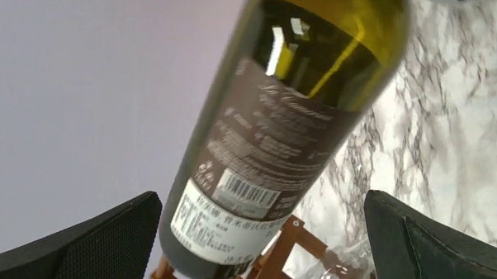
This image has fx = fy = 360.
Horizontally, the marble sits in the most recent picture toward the right.
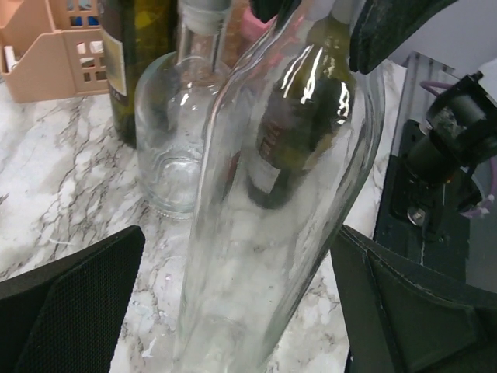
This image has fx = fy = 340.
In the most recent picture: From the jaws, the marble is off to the left as seen in the photo.
